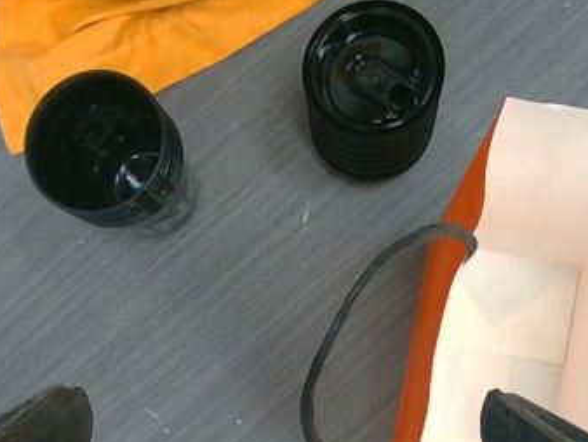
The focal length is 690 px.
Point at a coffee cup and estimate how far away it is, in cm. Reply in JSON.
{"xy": [106, 150], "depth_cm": 47.9}
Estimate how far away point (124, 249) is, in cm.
53.1
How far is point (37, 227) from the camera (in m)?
0.540
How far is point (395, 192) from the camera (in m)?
0.513
